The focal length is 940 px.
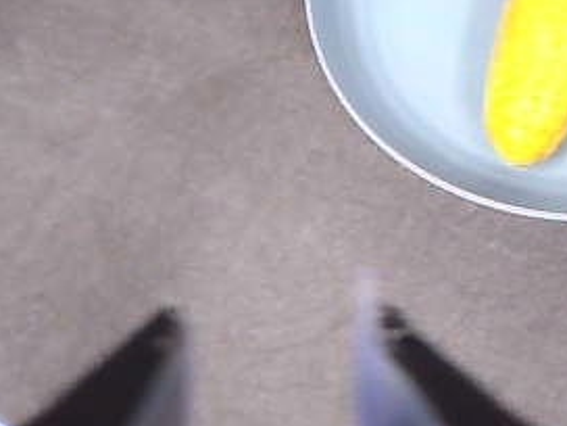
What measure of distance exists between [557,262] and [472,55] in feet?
0.269

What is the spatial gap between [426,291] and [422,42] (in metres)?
0.094

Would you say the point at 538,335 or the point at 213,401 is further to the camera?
the point at 213,401

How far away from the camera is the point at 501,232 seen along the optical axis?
1.071ft

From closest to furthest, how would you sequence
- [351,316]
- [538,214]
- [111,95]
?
1. [538,214]
2. [351,316]
3. [111,95]

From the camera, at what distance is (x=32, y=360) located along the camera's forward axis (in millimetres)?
362

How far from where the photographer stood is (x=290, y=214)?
1.150 feet

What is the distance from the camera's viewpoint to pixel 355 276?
336 mm

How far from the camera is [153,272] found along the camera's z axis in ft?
1.178

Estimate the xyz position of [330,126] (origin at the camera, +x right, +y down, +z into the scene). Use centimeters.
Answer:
(1.8, -3.3, 35.7)

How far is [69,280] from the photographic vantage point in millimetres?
368

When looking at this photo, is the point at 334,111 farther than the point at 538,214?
Yes

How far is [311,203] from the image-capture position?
13.74 inches

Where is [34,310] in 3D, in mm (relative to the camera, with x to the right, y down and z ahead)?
(-97, 37, 368)

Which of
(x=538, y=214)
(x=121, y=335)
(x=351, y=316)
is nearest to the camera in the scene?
(x=538, y=214)

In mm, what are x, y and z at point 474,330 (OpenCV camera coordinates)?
(64, 39, 319)

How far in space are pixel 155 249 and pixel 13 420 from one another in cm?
8.1

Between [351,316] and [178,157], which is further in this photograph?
[178,157]

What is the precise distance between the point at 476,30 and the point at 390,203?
73 mm

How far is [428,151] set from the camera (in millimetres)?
332

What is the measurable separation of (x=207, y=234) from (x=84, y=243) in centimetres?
5.1

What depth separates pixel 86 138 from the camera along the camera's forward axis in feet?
1.265

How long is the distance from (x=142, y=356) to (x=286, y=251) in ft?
0.775
